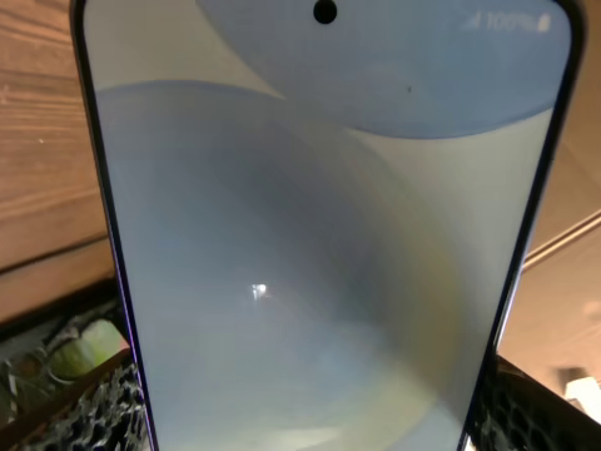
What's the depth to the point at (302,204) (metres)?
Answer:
0.07 m
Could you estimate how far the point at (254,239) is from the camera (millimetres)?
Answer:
76 mm
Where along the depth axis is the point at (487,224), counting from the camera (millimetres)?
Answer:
70 mm
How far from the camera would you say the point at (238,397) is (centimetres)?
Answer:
9 cm
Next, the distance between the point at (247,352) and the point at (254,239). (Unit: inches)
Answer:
1 in
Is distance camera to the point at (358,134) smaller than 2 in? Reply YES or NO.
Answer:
NO
